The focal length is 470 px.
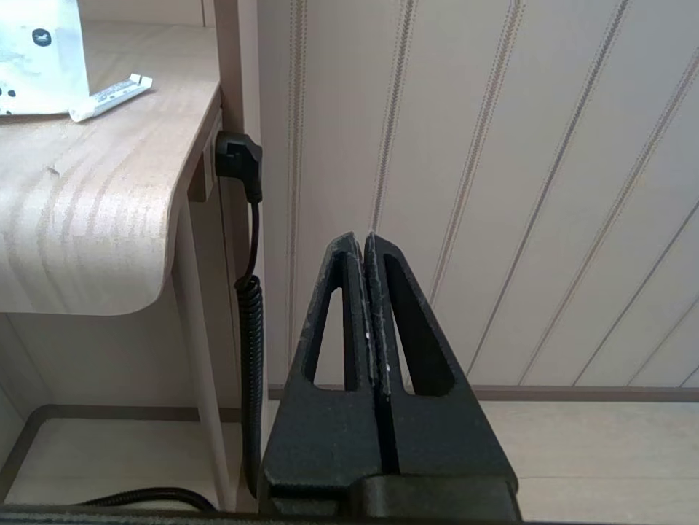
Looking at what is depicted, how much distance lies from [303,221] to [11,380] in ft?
2.081

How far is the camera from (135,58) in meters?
0.405

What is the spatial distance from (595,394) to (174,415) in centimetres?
83.9

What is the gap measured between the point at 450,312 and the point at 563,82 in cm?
38.4

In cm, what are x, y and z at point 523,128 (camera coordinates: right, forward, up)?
(20.6, 57.2, 15.9)

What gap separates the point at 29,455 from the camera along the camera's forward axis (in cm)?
83.5

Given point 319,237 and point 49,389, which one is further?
point 49,389

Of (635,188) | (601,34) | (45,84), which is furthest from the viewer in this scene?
(635,188)

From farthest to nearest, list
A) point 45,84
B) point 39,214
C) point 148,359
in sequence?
point 148,359 > point 45,84 > point 39,214

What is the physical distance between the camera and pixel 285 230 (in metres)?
0.658

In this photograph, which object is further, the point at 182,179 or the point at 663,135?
the point at 663,135

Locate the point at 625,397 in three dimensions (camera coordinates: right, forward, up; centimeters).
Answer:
(55.3, 97.5, -27.2)

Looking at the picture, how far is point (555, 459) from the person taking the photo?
2.914ft

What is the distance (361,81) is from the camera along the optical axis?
52.1cm

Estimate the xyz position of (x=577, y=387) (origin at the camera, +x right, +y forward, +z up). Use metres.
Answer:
(0.446, 0.950, -0.246)

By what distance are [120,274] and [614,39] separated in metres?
0.538

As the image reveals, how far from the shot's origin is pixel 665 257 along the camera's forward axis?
2.384 feet

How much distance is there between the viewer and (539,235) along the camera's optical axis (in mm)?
684

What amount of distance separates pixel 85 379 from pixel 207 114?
0.703 m

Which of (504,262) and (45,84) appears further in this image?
(504,262)

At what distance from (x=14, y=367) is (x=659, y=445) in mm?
1199

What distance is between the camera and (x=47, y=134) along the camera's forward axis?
0.952 ft

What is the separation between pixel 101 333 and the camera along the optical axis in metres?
0.743
